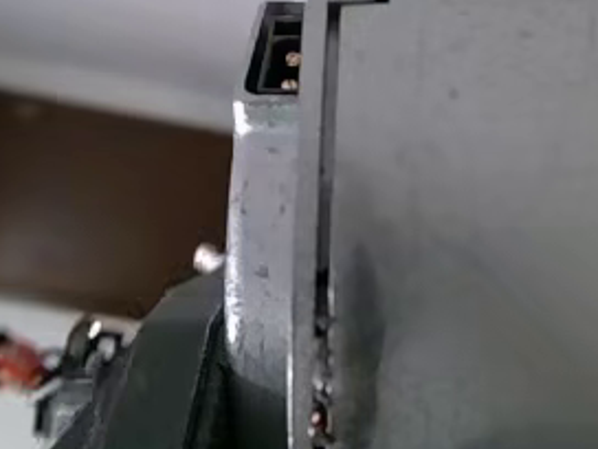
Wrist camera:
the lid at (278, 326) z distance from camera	6.9 cm
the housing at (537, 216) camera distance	6.3 cm
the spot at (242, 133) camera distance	7.3 cm
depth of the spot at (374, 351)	6.4 cm
